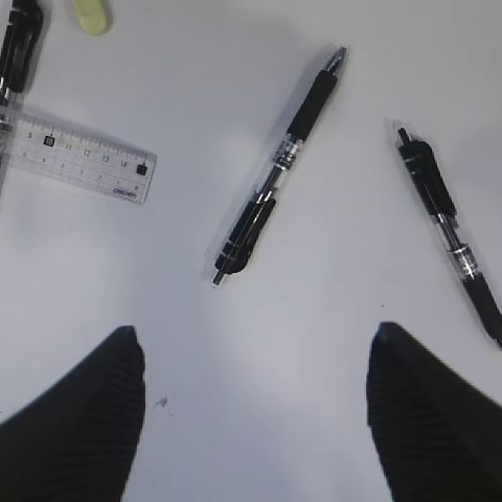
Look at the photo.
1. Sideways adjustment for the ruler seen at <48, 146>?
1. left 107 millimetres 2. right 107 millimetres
1
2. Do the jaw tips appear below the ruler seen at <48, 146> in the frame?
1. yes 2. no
1
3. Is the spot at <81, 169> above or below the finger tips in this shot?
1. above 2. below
1
